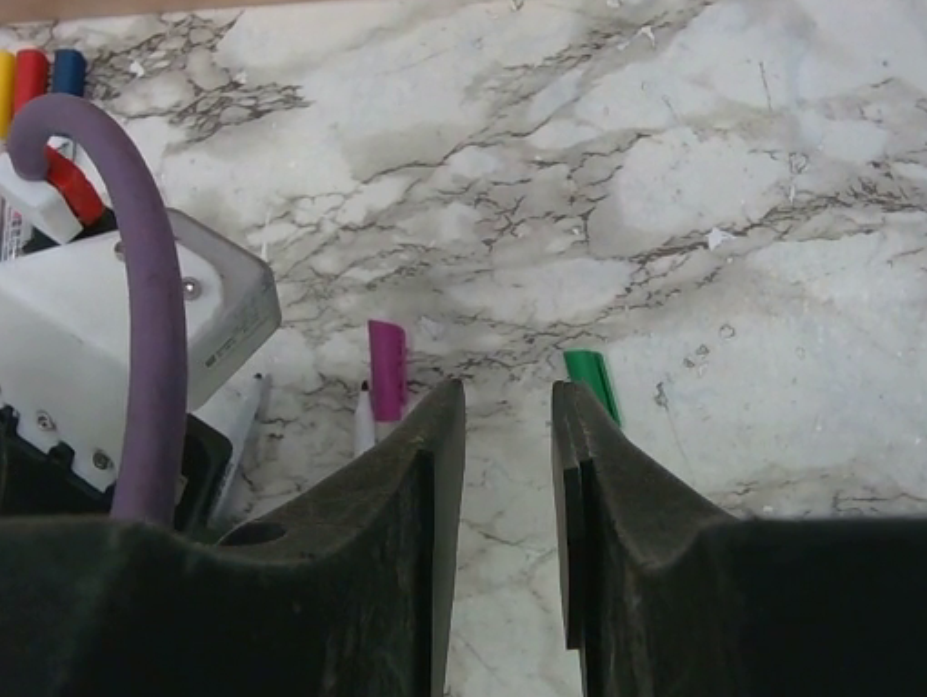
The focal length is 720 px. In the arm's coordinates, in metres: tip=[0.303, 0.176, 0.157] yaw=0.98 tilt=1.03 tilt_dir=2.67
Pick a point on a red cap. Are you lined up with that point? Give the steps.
Red cap: at (26, 66)
Where the gripper would land if it went straight down: (591, 400)
Offset right in the image: about -0.261 m
Offset up in the image: about 0.159 m
Image right, in the arm's axes = (cos(yaw), sin(yaw)) = (cos(0.98), sin(0.98)) = (0.557, 0.830)
Image up, in the arm's axes = (-sin(yaw), cos(yaw)) = (-0.830, 0.557)
Move = offset right * image right + offset up * image up = -0.261 * (0.557, 0.830) + 0.159 * (-0.830, 0.557) = (-0.277, -0.128) m
Goal = tip + move = (0.303, 0.176) + (-0.277, -0.128) = (0.026, 0.048) m
Distance to move = sqrt((-0.277)^2 + (-0.128)^2) = 0.305 m
Lined up (within 0.02 m)? 0.305 >= 0.02, so no
